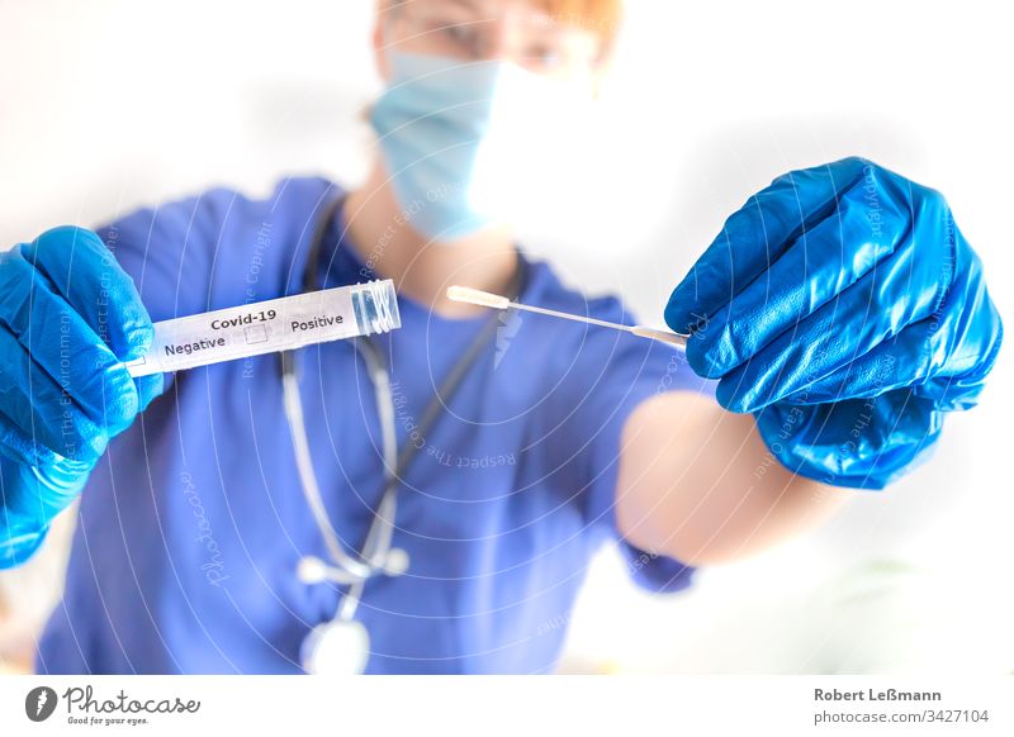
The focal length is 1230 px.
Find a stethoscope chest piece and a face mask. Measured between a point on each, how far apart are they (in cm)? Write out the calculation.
Stethoscope chest piece: at (336, 648), depth ~ 78.0 cm
Face mask: at (472, 141), depth ~ 79.1 cm
Difference across the image ~ 33.6 cm
Depth difference = 79.1 - 78.0 = 1.1 cm
Straight-line distance = sqrt(difference across the image**2 + depth difference**2) = sqrt(33.6**2 + 1.1**2) = 33.6 cm
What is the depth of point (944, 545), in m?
0.804
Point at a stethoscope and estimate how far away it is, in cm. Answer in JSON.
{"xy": [377, 546], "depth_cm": 79.7}
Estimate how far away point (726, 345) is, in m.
0.722
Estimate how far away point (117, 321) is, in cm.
73.1
